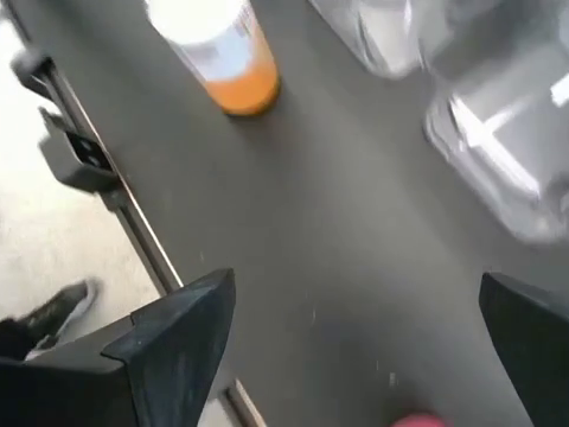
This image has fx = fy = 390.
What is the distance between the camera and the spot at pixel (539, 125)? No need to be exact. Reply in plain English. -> The depth is 30 centimeters.
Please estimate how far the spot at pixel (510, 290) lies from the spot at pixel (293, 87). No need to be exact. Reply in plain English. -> Estimated: 31 centimeters.
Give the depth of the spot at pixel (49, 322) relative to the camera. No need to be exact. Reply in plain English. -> 130 centimeters.
